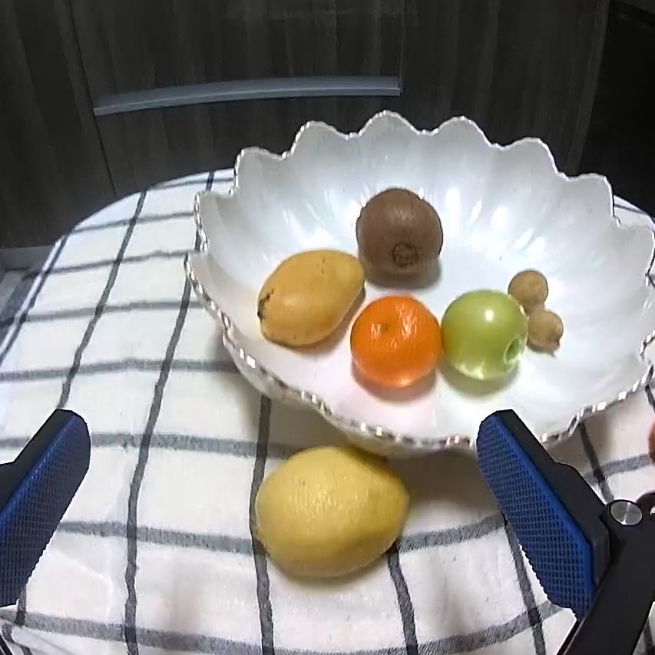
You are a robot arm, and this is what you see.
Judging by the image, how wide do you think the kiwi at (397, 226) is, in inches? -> roughly 2.1in
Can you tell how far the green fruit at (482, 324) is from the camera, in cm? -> roughly 21.9cm
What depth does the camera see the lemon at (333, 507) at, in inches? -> roughly 6.1in
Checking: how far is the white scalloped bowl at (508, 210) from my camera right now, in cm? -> roughly 33.1cm
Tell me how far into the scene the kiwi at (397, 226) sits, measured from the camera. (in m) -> roughly 0.277m
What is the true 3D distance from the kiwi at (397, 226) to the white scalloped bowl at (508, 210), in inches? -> roughly 4.7in
